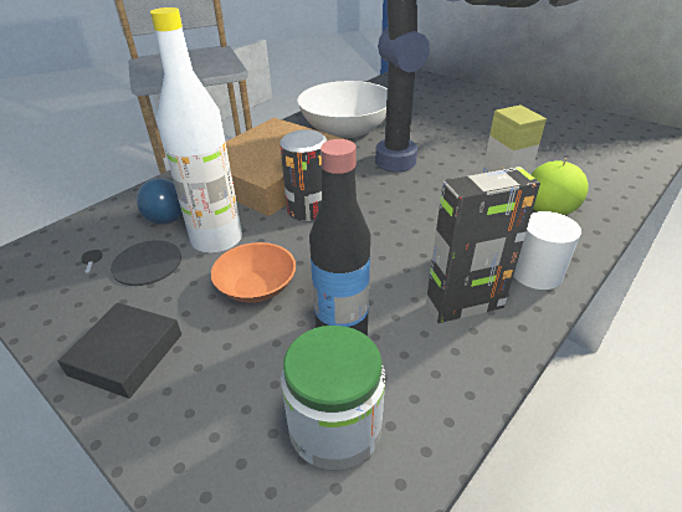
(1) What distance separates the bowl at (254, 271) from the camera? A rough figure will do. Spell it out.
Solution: sixty-three centimetres
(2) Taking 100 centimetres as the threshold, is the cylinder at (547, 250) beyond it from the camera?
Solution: no
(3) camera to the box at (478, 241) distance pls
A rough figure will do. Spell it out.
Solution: forty-nine centimetres
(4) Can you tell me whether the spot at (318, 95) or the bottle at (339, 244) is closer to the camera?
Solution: the bottle at (339, 244)
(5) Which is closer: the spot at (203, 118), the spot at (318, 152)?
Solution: the spot at (203, 118)
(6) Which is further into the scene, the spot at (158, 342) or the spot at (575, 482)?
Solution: the spot at (575, 482)
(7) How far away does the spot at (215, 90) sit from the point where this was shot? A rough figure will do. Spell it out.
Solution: two hundred fifty-one centimetres
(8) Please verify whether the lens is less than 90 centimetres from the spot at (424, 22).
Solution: no
